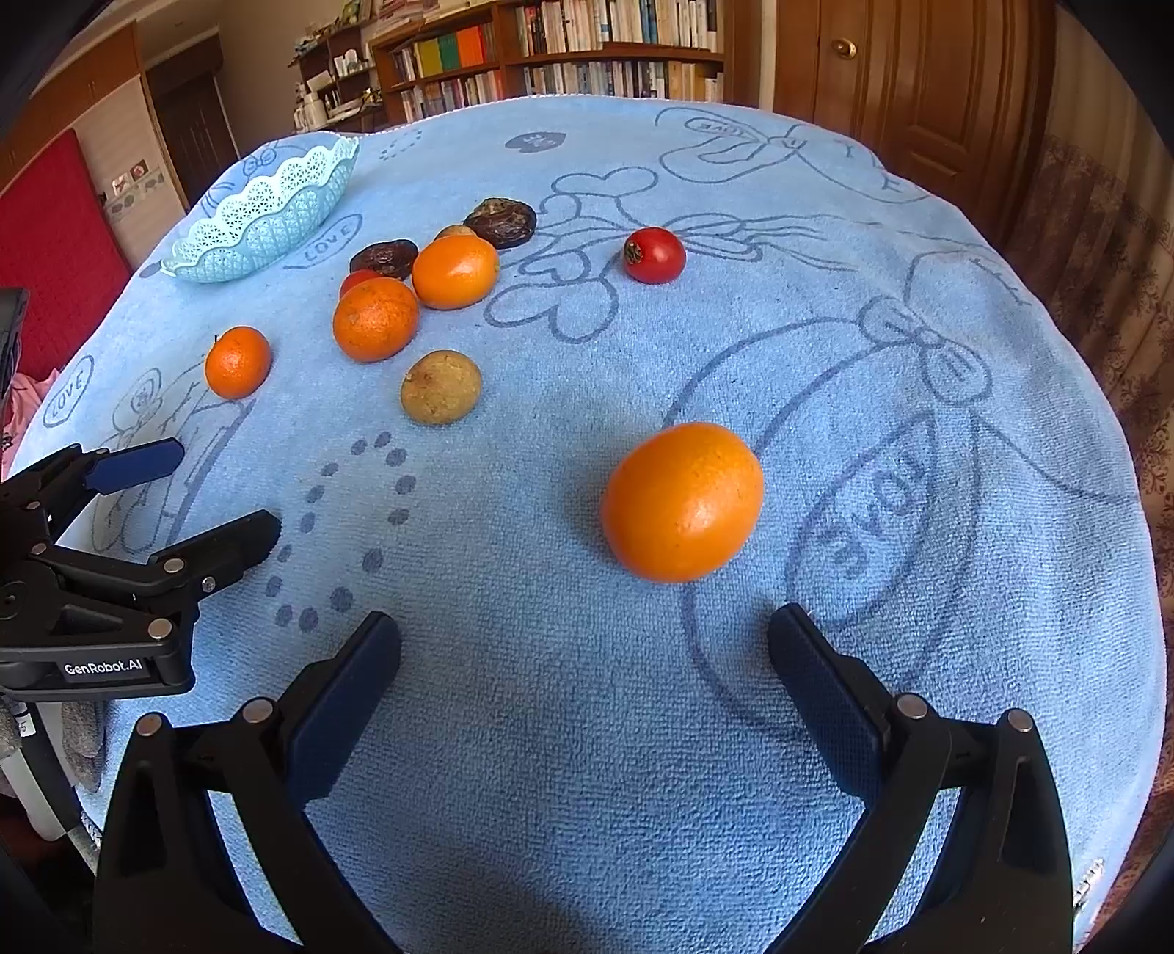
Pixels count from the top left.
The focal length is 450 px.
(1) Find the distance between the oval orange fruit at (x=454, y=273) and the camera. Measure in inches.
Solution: Approx. 7.1 inches.
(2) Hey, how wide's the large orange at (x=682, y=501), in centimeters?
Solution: Approx. 4.1 centimeters.
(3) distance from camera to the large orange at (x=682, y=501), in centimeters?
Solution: Approx. 9.7 centimeters.
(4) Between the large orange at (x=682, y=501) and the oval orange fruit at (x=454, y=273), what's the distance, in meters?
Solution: Approx. 0.150 meters.
